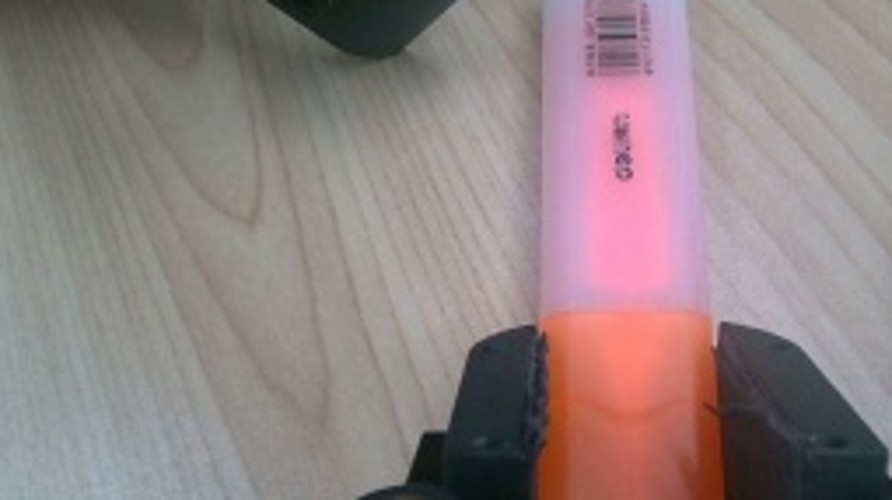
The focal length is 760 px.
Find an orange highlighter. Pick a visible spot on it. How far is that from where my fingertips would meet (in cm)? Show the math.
Where the fingertips would meet: pixel (621, 403), depth ≈ 11.2 cm
Orange highlighter: pixel (631, 456), depth ≈ 8.9 cm
Ahead = object depth − fingertip depth = 8.9 − 11.2 = -2.3 cm
Right of the fingertips ≈ -0.1 cm
Down from the fingertips ≈ 0.4 cm
Straight-line distance = √(ahead² + right² + down²) = √((-2.3)² + (-0.1)² + 0.4²) = 2.3 cm
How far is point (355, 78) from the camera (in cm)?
14.2
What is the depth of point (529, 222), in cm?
12.8
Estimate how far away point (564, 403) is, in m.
0.092
